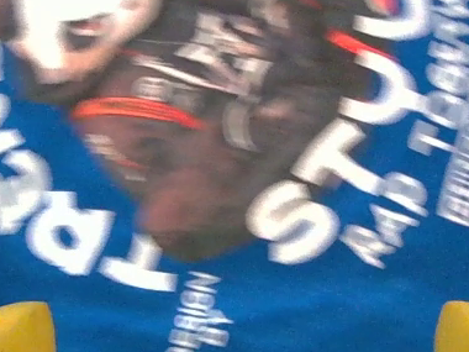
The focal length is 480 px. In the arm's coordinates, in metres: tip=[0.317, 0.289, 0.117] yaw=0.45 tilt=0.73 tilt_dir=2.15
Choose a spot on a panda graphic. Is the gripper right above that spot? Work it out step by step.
Panda graphic: at (201, 85)
Going straight down, the gripper lands at: (272, 301)
Offset right in the picture ≈ -0.029 m
Offset up in the picture ≈ 0.089 m
Picture right, in the arm's axes = (cos(yaw), sin(yaw)) = (cos(0.45), sin(0.45)) = (0.900, 0.435)
Picture up, in the arm's axes = (-sin(yaw), cos(yaw)) = (-0.435, 0.900)
Move = offset right × picture right + offset up × picture up = -0.029 × (0.900, 0.435) + 0.089 × (-0.435, 0.900) = (-0.065, 0.067) m
Goal = tip + move = (0.317, 0.289) + (-0.065, 0.067) = (0.252, 0.356) m
Length of the move = √((-0.065)² + 0.067²) = 0.093 m
Lined up (within 0.02 m)? 0.093 ≥ 0.02, so no
